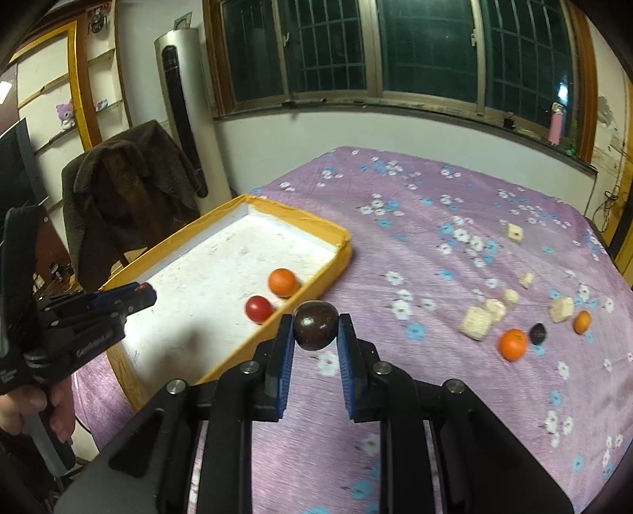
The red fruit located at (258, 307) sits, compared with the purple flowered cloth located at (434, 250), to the left in the photo.
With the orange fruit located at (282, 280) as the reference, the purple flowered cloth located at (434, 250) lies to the right in the picture.
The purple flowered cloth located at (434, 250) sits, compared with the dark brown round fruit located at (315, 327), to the right in the photo.
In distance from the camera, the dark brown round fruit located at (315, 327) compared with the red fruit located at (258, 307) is closer.
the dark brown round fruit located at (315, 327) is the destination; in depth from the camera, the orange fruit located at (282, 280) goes closer
